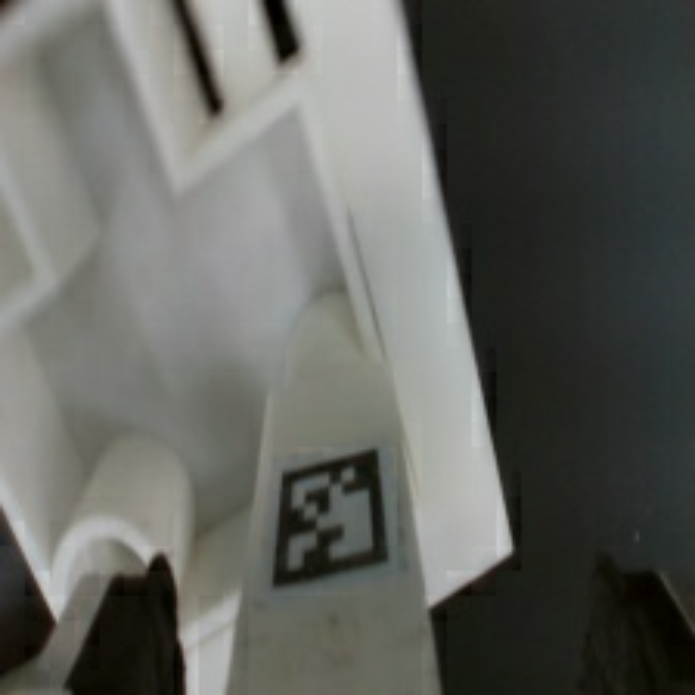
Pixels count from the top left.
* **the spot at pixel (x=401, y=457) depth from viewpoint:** 4 inches.
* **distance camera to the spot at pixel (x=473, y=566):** 6 inches.
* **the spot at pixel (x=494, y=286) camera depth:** 6 inches.
